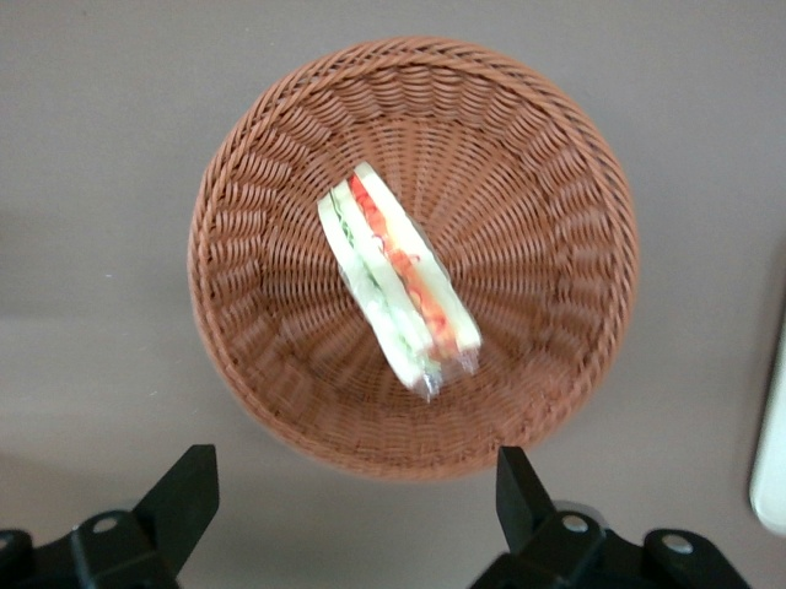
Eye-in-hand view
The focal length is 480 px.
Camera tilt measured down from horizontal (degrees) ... 78 deg
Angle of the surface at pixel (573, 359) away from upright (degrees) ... 31 deg
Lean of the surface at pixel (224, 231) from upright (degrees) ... 29 deg
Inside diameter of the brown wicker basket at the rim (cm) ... 27.2 cm
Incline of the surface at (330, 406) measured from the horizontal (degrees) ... 60 deg
